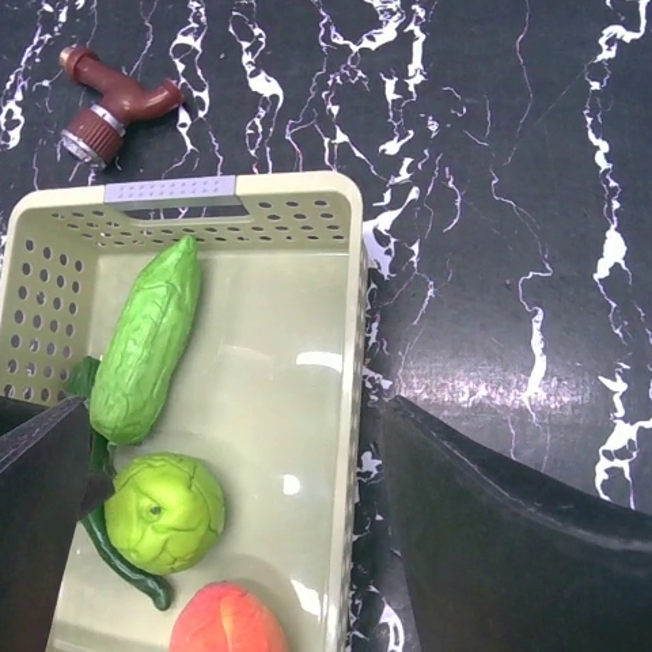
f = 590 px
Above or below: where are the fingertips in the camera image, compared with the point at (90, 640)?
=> above
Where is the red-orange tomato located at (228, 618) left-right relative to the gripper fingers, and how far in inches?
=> 0.2 inches left
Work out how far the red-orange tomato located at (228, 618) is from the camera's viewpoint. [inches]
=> 11.7 inches
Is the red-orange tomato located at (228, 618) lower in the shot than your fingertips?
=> yes
